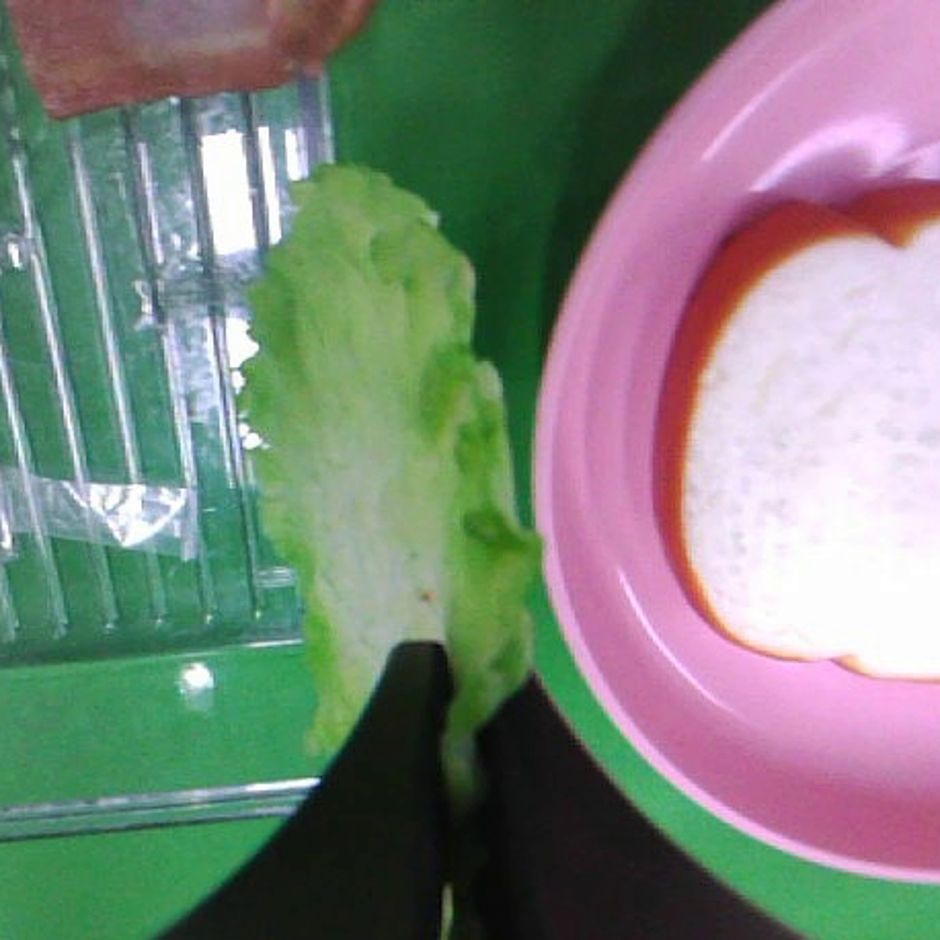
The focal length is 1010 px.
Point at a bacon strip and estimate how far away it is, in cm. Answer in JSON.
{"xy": [185, 44], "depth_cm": 18.4}
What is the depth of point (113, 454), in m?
0.213
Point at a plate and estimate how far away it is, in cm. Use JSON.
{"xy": [618, 534], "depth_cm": 21.1}
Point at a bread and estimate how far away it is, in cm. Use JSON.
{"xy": [906, 429], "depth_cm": 19.4}
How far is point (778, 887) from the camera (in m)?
0.265
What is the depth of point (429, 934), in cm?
6.7
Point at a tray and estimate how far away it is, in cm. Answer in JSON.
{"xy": [5, 368], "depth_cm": 20.6}
